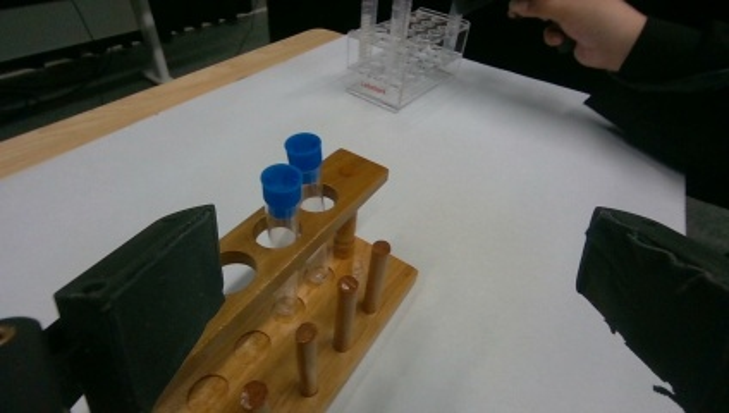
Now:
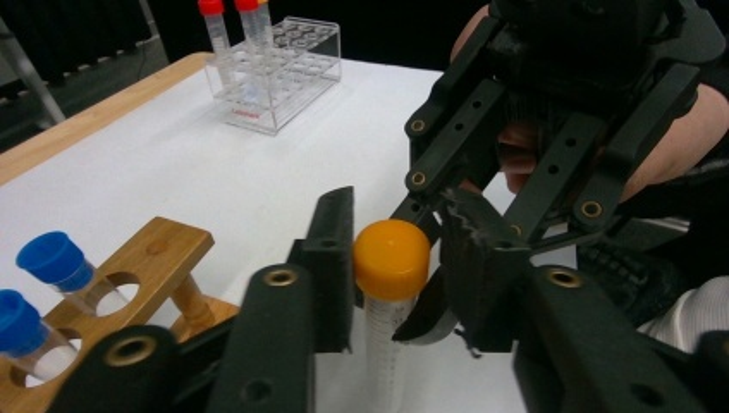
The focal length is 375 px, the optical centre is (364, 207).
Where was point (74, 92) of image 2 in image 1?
[177, 50]
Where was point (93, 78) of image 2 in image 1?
[195, 40]
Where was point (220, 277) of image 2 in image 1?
hidden
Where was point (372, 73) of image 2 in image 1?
[486, 73]
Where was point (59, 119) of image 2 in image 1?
[164, 70]
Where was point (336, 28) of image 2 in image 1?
[466, 25]
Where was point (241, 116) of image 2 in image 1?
[367, 89]
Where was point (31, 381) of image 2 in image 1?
[265, 246]
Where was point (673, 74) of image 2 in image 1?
out of view
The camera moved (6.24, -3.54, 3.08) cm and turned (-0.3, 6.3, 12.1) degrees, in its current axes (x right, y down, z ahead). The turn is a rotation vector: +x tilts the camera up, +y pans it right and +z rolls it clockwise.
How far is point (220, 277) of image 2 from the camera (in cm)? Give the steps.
In image 1: hidden, so can't triangulate
Estimated depth ≈ 27.0 cm
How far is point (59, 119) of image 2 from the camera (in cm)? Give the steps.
In image 1: (164, 70)
Lens distortion: small
Without the rotation = (164, 70) rotated by (0.3, -6.3, -12.1) degrees = (80, 111)
Disparity in x = 80 - 59 = 21 px
Pixels from centre = 80 - 364 = -284 px
Depth = (focal length · move right - pixels from centre · move ahead) / disparity = (375 · 6.24 - (-284) · 3.08) / 21 = (2340 - (-874.72)) / 21 = 3214.72 / 21 = 153.1 cm
